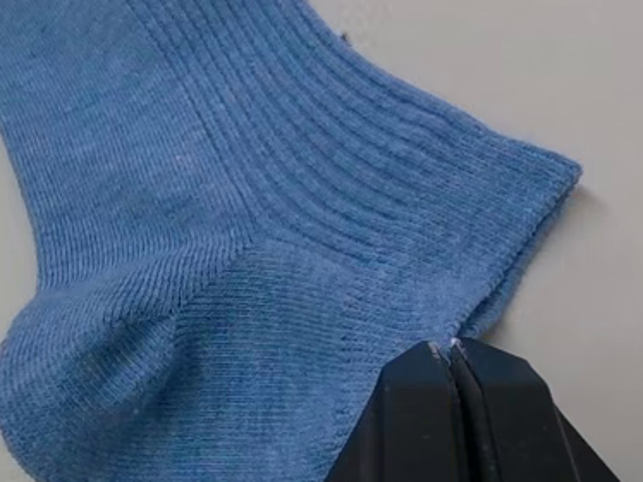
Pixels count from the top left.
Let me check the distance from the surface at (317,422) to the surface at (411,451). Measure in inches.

I get 1.6 in.

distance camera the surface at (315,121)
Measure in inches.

The surface at (315,121) sits about 5.0 in away.

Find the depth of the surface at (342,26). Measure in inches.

Looks like 5.8 in.

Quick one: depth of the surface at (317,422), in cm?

I'd say 10.2 cm.

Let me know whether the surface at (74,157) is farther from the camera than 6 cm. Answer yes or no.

Yes

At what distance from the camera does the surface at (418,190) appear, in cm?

11.4 cm.

